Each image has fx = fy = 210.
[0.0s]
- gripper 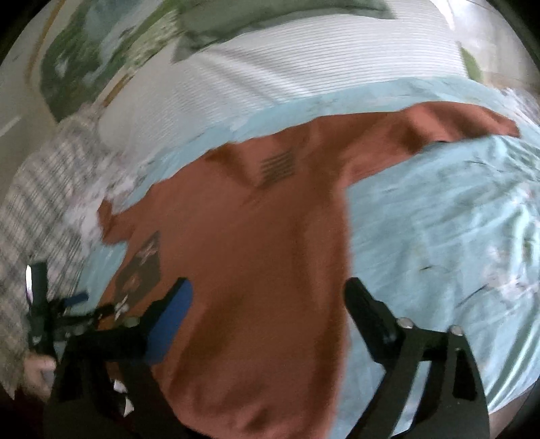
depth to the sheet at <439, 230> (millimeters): 156
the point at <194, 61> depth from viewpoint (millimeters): 444
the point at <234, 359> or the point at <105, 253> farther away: point at <105, 253>
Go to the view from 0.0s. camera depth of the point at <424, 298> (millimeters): 127
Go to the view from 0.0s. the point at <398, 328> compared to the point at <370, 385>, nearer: point at <398, 328>
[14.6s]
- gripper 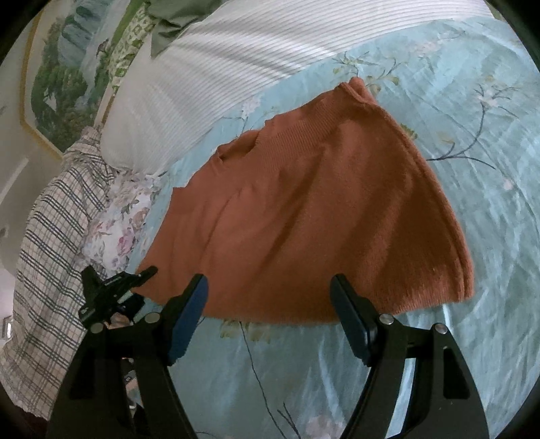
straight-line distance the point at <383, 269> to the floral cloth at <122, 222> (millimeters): 784
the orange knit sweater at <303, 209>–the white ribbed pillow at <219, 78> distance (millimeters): 426
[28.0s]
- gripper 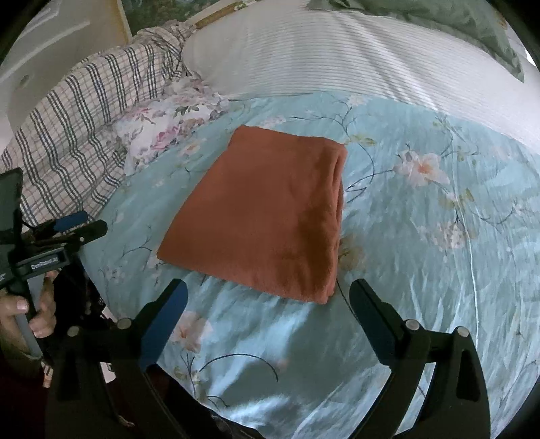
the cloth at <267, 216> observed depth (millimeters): 259
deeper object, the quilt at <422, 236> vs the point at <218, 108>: point at <218, 108>
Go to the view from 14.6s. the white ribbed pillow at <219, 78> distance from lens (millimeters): 403
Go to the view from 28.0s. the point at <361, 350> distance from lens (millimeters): 145
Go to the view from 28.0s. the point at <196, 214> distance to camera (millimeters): 286
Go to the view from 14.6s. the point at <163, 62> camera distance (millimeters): 358
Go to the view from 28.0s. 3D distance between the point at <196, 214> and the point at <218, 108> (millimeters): 556
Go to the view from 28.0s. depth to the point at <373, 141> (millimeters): 364
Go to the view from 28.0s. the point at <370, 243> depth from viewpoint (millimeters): 231
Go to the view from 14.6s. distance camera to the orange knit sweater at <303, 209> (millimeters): 186
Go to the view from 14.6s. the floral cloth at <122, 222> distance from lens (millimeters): 618
